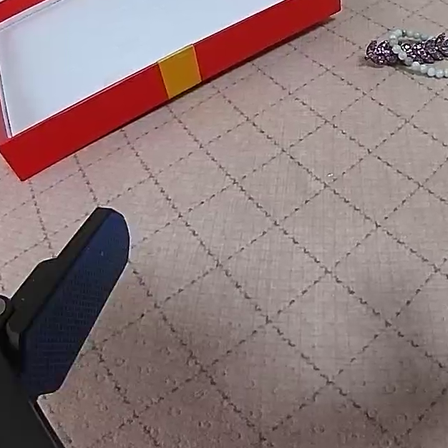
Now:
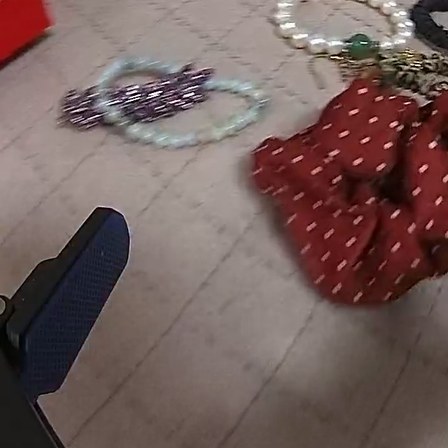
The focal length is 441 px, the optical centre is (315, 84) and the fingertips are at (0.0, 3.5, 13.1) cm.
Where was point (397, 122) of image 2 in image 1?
out of view
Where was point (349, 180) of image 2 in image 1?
out of view
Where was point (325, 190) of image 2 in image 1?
out of view
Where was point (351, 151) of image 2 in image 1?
out of view
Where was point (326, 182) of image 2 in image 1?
out of view
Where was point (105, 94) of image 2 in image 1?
[396, 43]
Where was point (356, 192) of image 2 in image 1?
out of view
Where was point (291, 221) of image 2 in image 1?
out of view
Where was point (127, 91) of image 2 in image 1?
[407, 45]
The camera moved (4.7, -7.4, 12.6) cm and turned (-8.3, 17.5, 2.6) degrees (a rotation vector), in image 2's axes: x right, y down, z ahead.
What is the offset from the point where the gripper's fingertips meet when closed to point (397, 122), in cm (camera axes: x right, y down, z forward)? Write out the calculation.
Match in image 1: out of view, so can't triangulate
Depth by eye ≈ 14.6 cm
Right of the camera = (x - centre x) · depth / focal length = (397 - 315) · 14.6 / 441 = 2.7 cm
Down from the camera = (y - centre y) · depth / focal length = (122 - 84) · 14.6 / 441 = 1.3 cm
Offset = (right, down, depth) - fingertips = (2.7, 1.3, 14.6) - (0.0, 3.5, 13.1) = (2.7, -2.2, 1.5) cm
Between the fingers? no
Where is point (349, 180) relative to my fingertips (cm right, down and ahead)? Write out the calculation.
Match in image 1: out of view, so can't triangulate
Depth by eye ≈ 14.1 cm
Right of the camera = (x - centre x) · depth / focal length = (349 - 315) · 14.1 / 441 = 1.1 cm
Down from the camera = (y - centre y) · depth / focal length = (180 - 84) · 14.1 / 441 = 3.1 cm
Offset = (right, down, depth) - fingertips = (1.1, 3.1, 14.1) - (0.0, 3.5, 13.1) = (1.1, -0.4, 1.0) cm
Between the fingers? maybe
